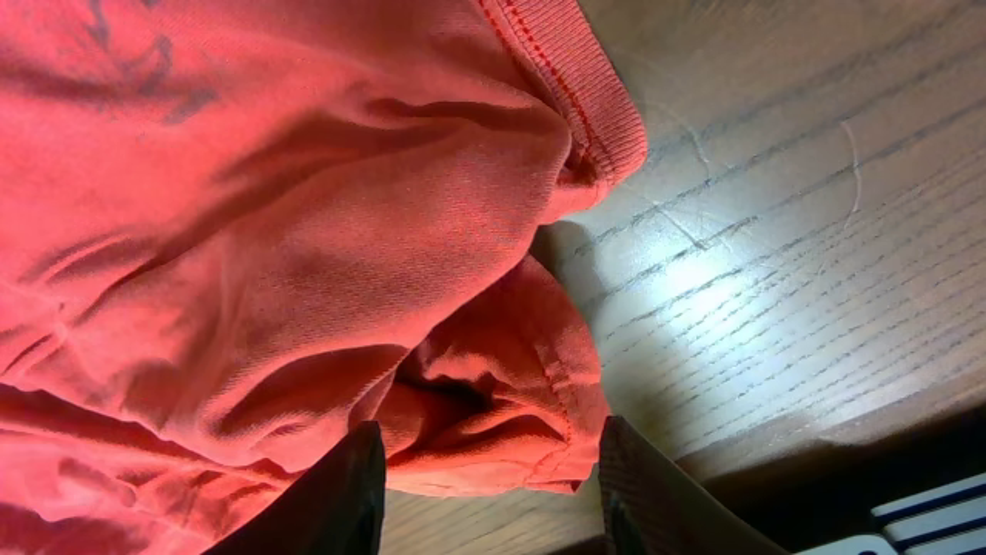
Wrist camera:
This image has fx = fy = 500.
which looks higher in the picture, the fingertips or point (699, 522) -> the fingertips
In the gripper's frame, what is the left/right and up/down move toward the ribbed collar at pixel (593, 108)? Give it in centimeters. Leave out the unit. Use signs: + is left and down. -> (-2.9, -5.5)
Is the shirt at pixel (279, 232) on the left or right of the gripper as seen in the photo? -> left
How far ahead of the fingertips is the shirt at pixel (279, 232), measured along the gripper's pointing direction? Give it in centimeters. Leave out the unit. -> 6.2
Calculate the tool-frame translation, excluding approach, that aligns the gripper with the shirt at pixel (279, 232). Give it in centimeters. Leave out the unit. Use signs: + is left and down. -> (6.0, -2.3)
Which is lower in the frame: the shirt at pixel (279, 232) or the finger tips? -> the finger tips
